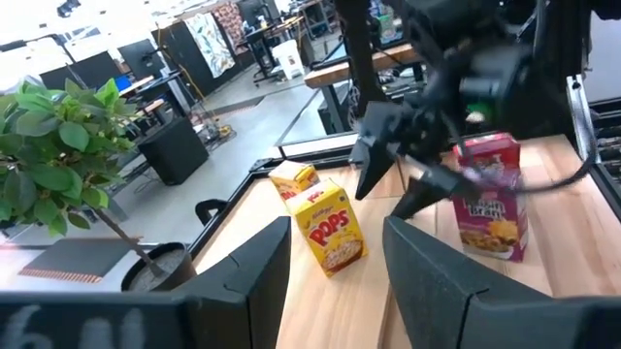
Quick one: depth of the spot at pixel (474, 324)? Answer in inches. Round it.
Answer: 2
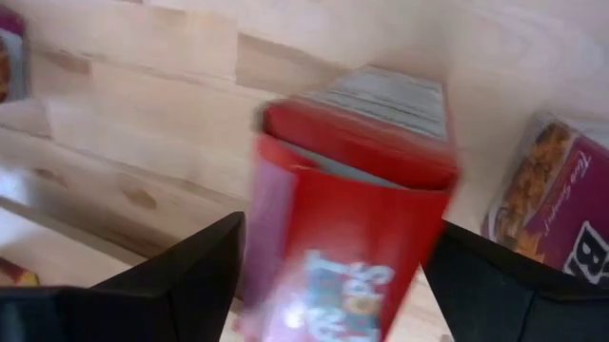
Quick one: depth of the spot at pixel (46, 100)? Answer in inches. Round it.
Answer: 11
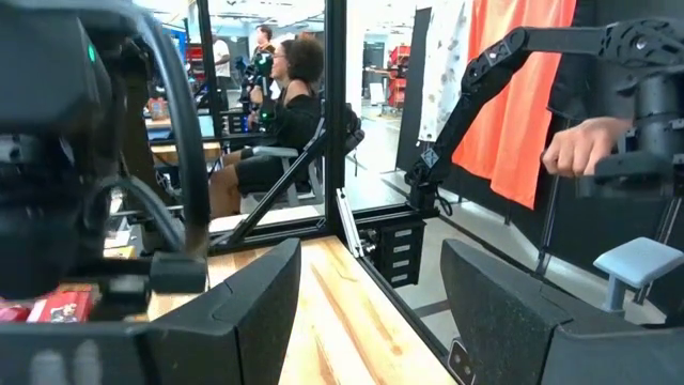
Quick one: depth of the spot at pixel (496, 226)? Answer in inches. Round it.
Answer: 132
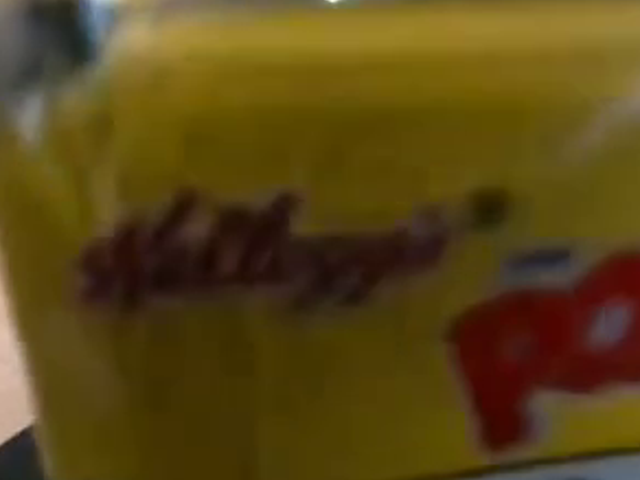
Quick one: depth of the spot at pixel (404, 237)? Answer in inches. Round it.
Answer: 2
